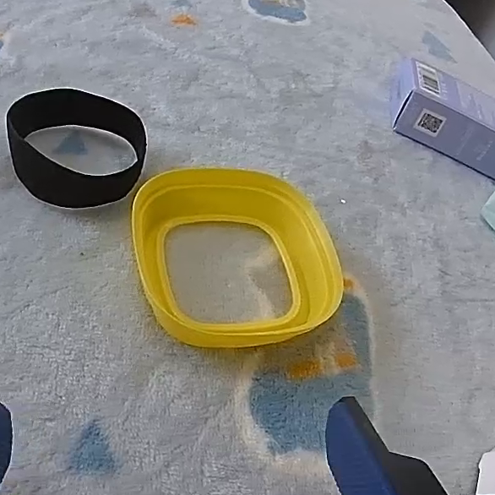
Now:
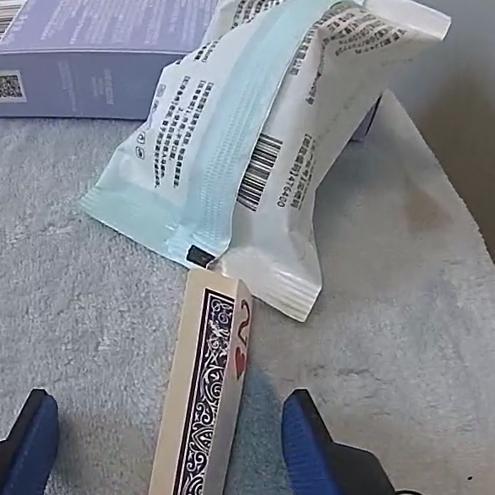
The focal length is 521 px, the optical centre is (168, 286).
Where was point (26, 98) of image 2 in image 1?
[436, 135]
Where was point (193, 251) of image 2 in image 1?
out of view
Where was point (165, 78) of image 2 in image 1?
out of view
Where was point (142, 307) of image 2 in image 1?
out of view
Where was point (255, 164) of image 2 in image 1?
out of view
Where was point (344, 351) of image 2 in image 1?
out of view
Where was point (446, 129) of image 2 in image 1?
out of view
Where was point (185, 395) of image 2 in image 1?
out of view
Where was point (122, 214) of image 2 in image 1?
out of view
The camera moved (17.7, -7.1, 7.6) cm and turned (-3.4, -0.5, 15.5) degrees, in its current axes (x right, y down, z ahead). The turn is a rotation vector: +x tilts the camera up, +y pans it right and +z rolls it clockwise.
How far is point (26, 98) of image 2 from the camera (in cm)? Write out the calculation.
Same point in image 1: (436, 135)
Lens distortion: too large to triangulate
Depth ≈ 17.7 cm
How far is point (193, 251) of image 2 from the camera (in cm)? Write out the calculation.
Same point in image 1: out of view, so can't triangulate
Depth ≈ 14.5 cm
